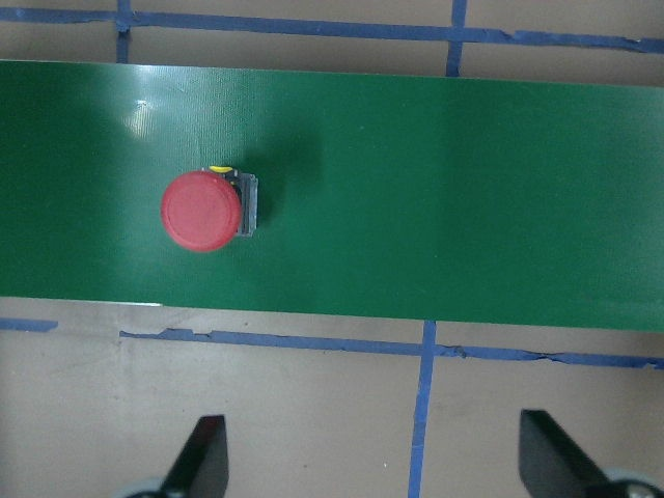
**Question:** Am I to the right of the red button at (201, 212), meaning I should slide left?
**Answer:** yes

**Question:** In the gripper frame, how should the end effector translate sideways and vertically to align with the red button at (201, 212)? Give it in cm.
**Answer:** 7.7 left / 6.7 up

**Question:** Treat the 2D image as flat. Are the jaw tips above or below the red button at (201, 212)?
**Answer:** below

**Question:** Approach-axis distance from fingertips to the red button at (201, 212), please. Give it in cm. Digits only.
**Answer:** 8.3

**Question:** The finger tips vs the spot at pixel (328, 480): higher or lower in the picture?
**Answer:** higher

